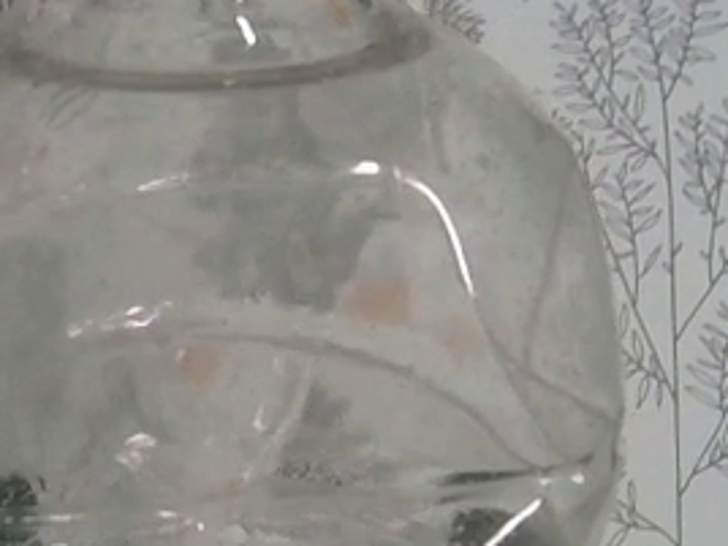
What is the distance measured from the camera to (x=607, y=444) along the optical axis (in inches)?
12.43

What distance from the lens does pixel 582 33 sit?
12.48 inches

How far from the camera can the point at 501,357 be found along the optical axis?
330 mm

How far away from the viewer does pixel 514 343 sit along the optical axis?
330 mm

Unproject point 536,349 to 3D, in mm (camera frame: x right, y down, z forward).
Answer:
(51, 24, 329)

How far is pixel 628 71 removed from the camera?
1.034 ft

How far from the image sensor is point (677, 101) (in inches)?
12.34

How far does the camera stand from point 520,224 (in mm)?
336

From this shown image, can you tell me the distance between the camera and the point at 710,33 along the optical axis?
1.030 feet

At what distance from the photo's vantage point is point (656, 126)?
313 millimetres

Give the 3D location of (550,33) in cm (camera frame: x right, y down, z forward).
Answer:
(5.2, -6.7, 31.8)
